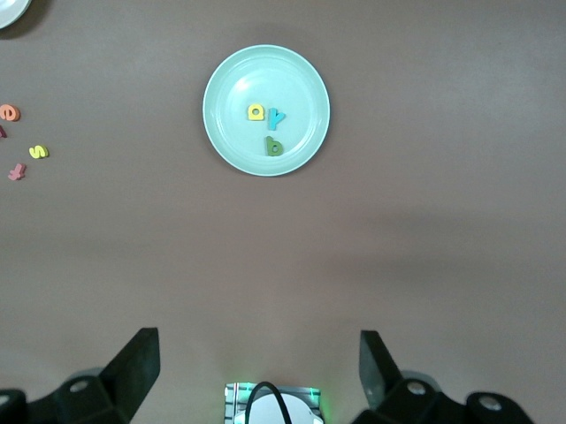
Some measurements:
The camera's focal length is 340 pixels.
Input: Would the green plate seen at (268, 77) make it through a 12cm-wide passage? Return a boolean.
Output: False
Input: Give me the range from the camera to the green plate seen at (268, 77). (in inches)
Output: Roughly 21.2in.
